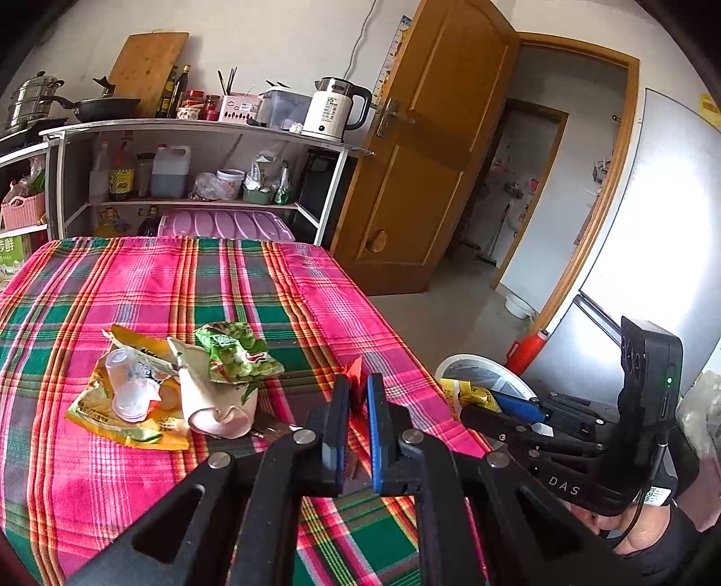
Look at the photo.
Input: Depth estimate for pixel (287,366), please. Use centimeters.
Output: 26.3 cm.
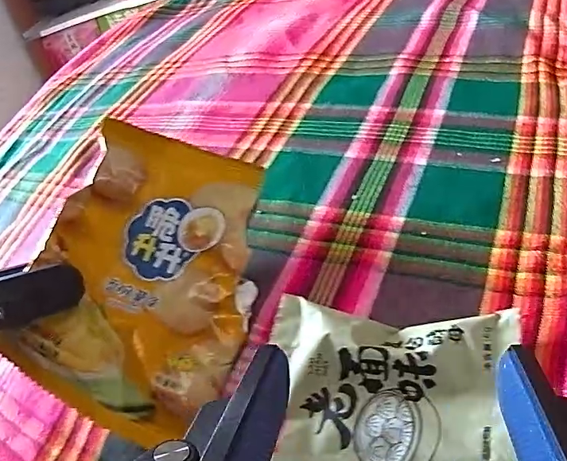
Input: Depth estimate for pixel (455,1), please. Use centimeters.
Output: 32.0 cm.
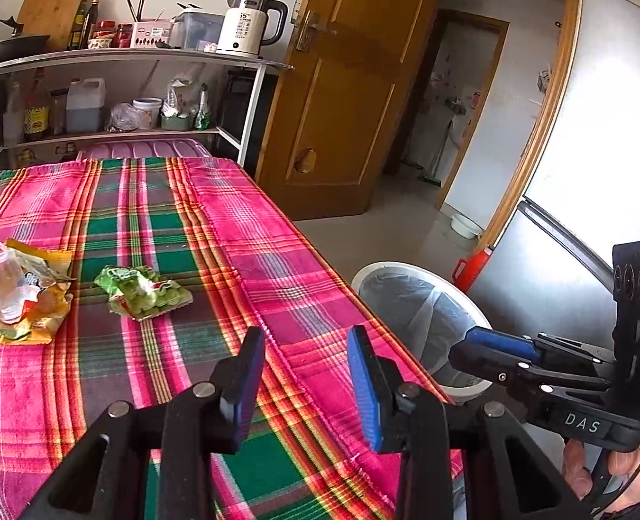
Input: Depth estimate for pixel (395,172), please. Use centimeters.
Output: 300.3 cm.
